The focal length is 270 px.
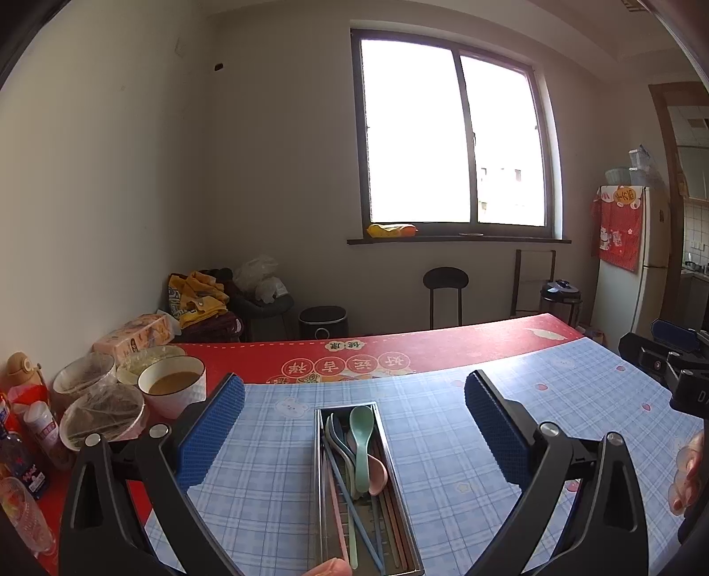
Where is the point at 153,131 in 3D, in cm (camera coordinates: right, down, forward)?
(-78.2, -61.9, 71.9)

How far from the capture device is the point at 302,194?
1297 mm

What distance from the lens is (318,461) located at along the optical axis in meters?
0.285

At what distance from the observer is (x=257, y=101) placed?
1.146 metres

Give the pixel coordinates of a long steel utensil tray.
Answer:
(320, 479)

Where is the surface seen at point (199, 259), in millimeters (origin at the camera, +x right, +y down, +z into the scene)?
(-768, -147, 1205)

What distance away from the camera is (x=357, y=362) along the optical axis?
1.969 feet

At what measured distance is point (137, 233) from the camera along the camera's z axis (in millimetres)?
722

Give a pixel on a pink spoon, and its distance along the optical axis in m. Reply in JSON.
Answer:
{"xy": [377, 477], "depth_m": 0.266}

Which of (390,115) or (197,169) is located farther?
(390,115)

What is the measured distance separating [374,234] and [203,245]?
2.912 ft

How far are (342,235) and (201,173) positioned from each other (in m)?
0.833

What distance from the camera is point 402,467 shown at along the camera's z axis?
31.0cm

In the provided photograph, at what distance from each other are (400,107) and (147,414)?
1741mm

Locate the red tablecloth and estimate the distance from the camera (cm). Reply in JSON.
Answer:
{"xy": [442, 350], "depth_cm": 63.1}

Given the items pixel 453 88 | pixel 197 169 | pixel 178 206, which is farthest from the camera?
pixel 453 88

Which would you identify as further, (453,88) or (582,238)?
(582,238)

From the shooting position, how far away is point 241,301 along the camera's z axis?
3.449ft

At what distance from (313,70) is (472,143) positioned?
1031 mm

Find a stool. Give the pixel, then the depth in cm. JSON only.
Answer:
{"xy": [446, 278], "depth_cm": 136.9}

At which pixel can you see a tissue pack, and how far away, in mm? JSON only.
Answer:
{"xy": [137, 336], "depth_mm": 565}

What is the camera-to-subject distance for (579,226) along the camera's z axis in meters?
1.432

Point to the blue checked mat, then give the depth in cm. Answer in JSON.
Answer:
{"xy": [442, 444], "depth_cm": 34.3}
